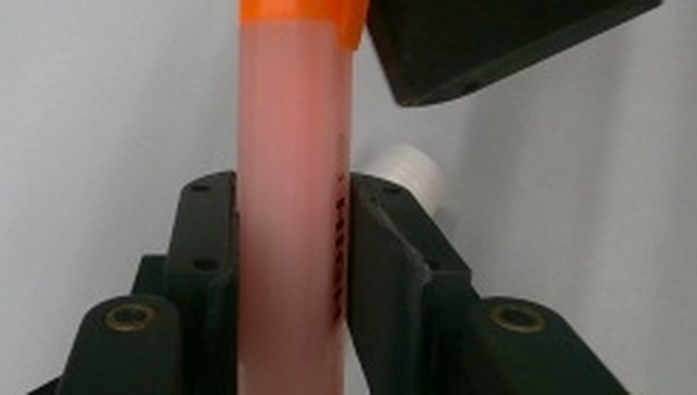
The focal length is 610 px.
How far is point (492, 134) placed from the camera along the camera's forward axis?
0.745 feet

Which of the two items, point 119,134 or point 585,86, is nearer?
point 119,134

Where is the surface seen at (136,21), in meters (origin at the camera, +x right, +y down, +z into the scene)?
(-0.083, -0.069, 0.232)

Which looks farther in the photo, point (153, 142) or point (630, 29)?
point (630, 29)

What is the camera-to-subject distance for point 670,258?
217mm

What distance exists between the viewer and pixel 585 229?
218 millimetres

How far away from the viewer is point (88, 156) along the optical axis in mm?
212

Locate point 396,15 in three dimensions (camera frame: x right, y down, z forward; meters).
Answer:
(0.007, -0.030, 0.103)

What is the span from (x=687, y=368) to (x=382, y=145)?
0.12 metres

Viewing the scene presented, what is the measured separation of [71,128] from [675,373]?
21.8 centimetres

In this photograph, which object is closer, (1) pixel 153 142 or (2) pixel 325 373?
(2) pixel 325 373

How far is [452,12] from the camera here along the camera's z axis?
101mm

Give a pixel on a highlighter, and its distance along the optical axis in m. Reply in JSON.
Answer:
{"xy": [292, 136], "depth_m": 0.078}

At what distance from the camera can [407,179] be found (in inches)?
7.55

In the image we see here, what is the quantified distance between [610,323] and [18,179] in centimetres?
20.7

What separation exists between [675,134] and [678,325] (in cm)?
6.7

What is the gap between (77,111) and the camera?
0.712 ft

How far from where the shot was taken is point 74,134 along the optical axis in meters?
0.21
